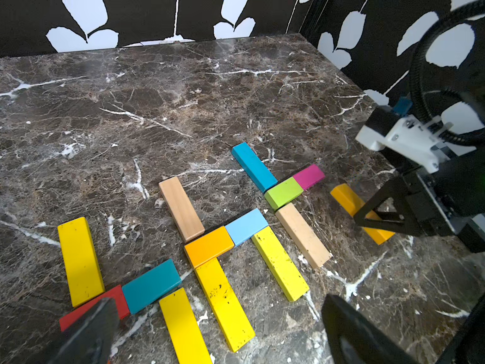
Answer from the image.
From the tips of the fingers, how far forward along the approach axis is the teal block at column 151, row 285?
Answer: Roughly 10.3 centimeters.
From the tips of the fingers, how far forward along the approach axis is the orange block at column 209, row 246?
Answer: Roughly 14.8 centimeters.
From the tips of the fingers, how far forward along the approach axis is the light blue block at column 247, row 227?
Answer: Roughly 17.9 centimeters.
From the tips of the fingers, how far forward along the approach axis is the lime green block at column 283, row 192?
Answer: Roughly 23.5 centimeters.
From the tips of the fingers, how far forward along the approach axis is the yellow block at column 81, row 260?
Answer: Roughly 11.6 centimeters.
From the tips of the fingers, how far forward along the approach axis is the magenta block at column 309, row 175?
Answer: Roughly 27.3 centimeters.
